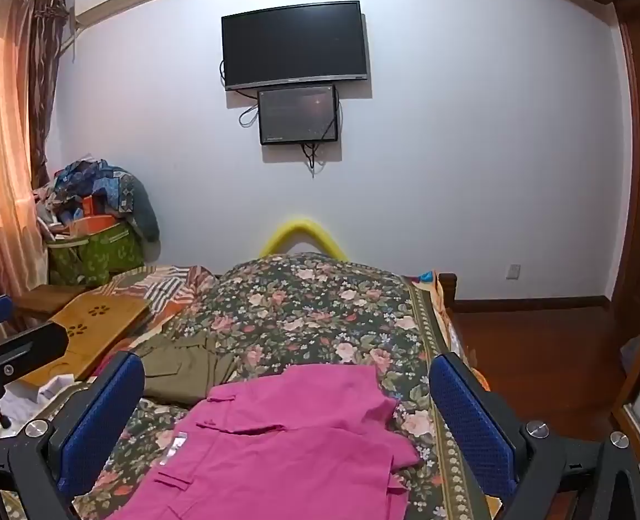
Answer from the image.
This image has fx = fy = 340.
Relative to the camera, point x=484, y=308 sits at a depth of 188 cm.
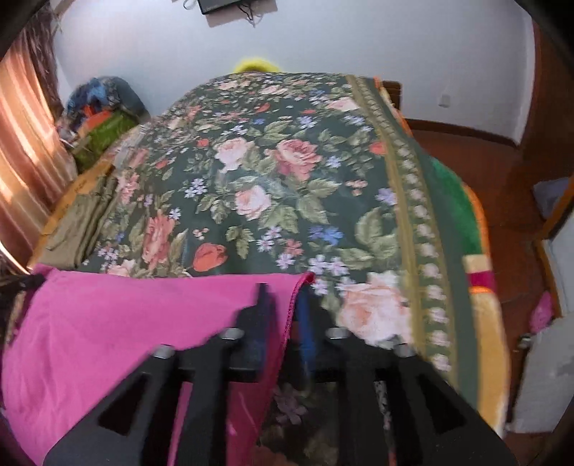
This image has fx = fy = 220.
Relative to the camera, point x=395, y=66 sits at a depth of 91 cm.
